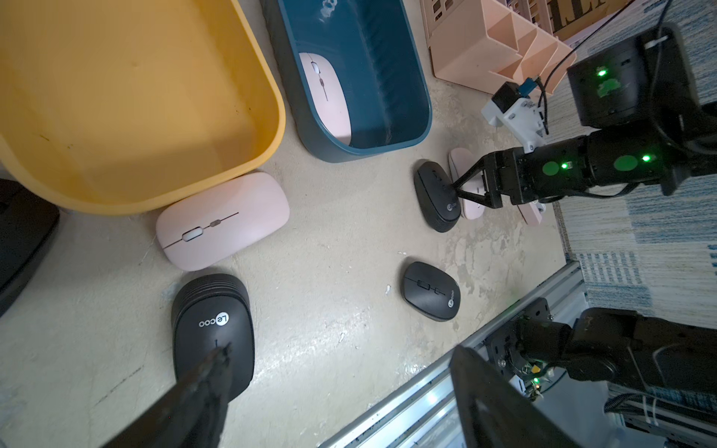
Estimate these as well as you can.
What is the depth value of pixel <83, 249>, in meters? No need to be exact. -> I'd say 0.18 m.
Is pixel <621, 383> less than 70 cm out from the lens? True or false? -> True.
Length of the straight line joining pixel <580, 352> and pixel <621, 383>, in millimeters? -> About 43 mm, straight-line.
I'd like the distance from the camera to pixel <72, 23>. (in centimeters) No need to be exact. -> I'd estimate 20 cm.
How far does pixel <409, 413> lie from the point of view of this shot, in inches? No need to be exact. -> The camera is 12 in from pixel <409, 413>.
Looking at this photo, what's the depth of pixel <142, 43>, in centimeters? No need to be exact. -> About 22 cm from the camera.
